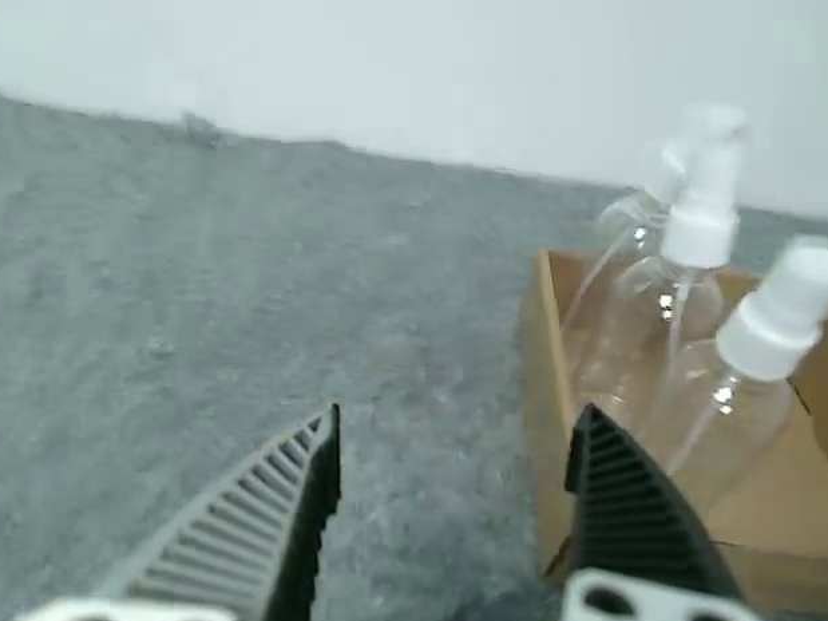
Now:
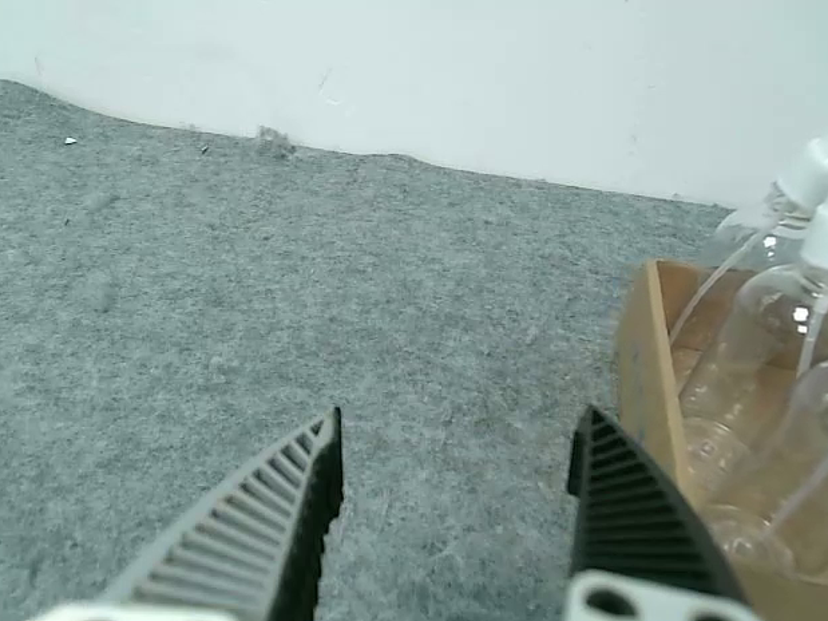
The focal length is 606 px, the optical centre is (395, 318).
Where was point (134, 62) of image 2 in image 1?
[48, 46]
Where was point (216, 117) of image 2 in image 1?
[136, 102]
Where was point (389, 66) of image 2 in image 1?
[312, 52]
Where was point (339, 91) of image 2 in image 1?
[262, 77]
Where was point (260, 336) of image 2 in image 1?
[195, 321]
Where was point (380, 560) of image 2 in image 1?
hidden
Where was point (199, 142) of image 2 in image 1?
[121, 129]
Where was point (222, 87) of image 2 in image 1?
[142, 72]
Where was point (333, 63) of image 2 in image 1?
[255, 49]
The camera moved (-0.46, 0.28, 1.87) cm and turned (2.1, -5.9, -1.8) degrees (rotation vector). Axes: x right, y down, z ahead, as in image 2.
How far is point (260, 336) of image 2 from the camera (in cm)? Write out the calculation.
Same point in image 1: (195, 321)
Lens distortion: small
Without the rotation = (195, 321) rotated by (-2.1, 5.9, 1.8) degrees = (262, 338)
Disparity in x = 262 - 260 = 2 px, too small to triangulate
Depth by eye ~ 31.6 cm
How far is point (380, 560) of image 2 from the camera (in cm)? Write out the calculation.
Same point in image 1: hidden, so can't triangulate
Depth by eye ~ 23.8 cm
